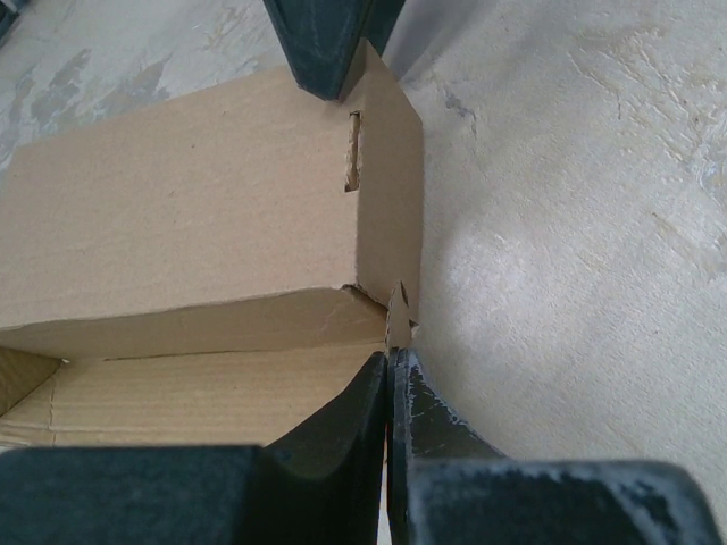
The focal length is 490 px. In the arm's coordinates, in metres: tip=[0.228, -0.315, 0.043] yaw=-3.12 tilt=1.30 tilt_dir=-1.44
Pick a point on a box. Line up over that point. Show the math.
Box: at (199, 250)
Going straight down, the gripper lands at: (396, 356)
Gap right in the image ~ -0.060 m
Gap up in the image ~ 0.034 m
Image right, in the arm's axes = (cos(yaw), sin(yaw)) = (cos(-3.12), sin(-3.12)) = (-1.000, -0.022)
Image up, in the arm's axes = (-sin(yaw), cos(yaw)) = (0.022, -1.000)
Move = gap right * image right + gap up * image up = -0.060 * (-1.000, -0.022) + 0.034 * (0.022, -1.000) = (0.061, -0.033) m
Target = tip + move = (0.228, -0.315) + (0.061, -0.033) = (0.289, -0.348) m
Distance to move = sqrt(0.061**2 + (-0.033)**2) = 0.069 m
Already lined up (within 0.02 m)? 0.069 >= 0.02, so no
